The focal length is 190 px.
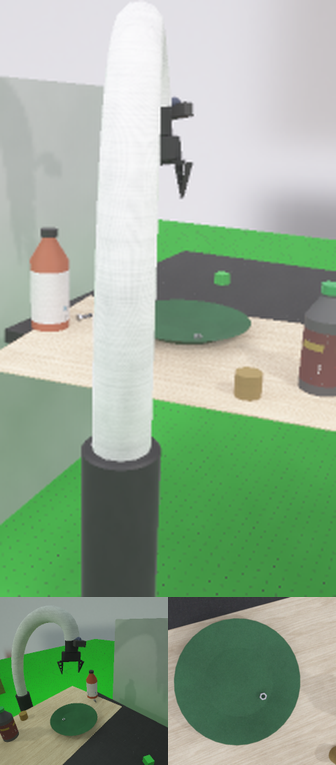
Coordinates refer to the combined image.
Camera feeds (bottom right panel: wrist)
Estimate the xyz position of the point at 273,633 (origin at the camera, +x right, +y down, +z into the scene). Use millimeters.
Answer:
(41, -90, 357)

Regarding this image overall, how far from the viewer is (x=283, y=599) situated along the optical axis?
0.380 meters

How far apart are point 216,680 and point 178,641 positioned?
0.328 ft

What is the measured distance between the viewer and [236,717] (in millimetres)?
371

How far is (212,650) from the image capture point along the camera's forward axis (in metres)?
0.350

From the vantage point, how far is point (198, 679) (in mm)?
349

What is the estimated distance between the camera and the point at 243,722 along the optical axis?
1.215ft

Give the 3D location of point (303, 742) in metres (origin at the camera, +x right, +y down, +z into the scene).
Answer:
(0.112, 0.133, 0.408)

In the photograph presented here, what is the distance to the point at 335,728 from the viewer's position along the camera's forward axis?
1.382 feet

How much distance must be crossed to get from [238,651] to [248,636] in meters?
0.034

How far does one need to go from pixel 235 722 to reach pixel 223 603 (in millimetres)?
231

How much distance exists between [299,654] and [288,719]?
139 millimetres

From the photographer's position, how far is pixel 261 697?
379mm

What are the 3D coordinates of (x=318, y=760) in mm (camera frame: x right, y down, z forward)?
(149, 176, 418)

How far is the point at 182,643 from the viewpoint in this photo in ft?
1.137

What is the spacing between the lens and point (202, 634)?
331mm
